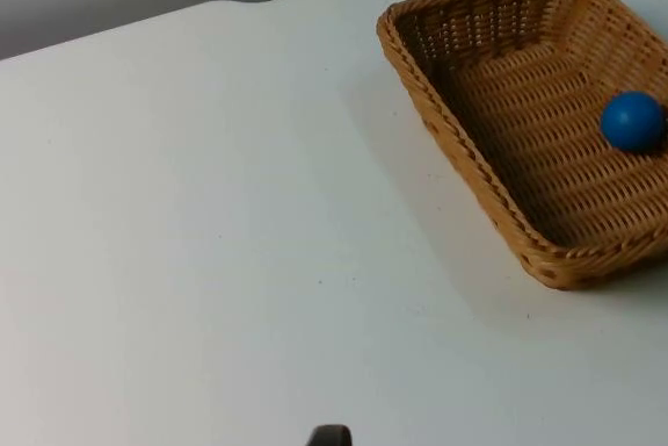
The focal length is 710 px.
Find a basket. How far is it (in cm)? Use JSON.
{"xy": [512, 65], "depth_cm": 60.7}
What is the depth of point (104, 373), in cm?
43.6
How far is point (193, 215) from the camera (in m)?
0.523
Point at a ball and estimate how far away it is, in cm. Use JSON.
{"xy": [632, 121], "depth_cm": 51.6}
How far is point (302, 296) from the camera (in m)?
0.471
